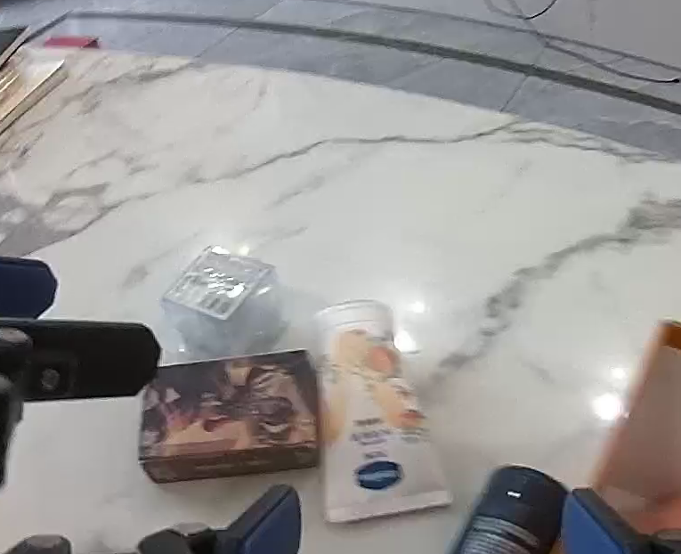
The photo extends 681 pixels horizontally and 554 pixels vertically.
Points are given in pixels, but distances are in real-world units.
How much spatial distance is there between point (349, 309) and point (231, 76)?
1.204ft

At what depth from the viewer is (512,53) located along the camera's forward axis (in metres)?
1.527

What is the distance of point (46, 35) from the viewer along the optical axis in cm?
197.5

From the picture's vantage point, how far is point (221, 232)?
45.1 centimetres

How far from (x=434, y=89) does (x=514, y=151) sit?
3.205 ft

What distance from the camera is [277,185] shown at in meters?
0.483

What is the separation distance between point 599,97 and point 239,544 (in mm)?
1462

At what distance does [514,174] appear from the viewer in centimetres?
47.6

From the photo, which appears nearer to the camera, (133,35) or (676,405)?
(676,405)

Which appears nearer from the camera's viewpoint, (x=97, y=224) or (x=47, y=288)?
(x=47, y=288)

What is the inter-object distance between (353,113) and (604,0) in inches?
47.90

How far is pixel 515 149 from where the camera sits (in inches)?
19.64

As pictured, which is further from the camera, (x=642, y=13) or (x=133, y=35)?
(x=133, y=35)

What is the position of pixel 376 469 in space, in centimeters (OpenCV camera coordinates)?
(1.6, 8.9, 30.2)

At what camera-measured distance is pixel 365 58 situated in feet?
5.084

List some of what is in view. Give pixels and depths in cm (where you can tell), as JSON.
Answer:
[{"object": "clear plastic cube", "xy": [221, 300]}, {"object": "white tube", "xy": [372, 411], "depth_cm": 31.6}]

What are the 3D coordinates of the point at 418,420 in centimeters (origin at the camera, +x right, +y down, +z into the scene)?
(3.7, 6.9, 31.5)

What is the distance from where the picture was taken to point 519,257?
41.0cm
